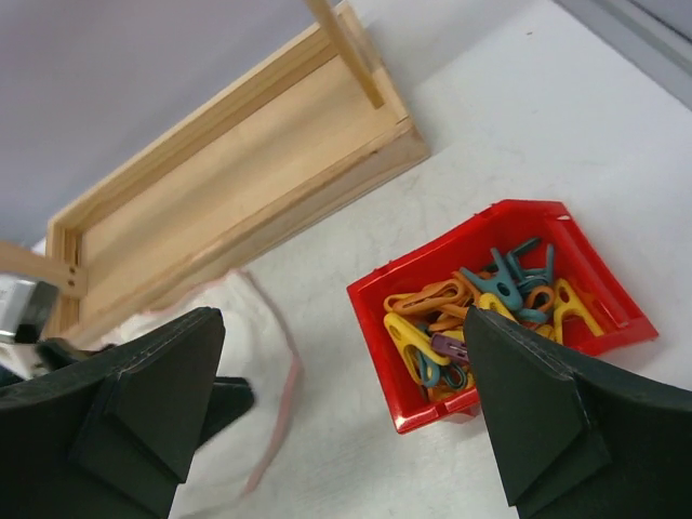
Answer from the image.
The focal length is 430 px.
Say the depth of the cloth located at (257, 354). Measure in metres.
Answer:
0.454
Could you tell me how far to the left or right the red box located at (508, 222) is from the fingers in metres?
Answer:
0.125 right
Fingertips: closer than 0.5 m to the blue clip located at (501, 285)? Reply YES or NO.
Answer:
YES.
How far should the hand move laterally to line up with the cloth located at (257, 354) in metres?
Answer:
0.089 left
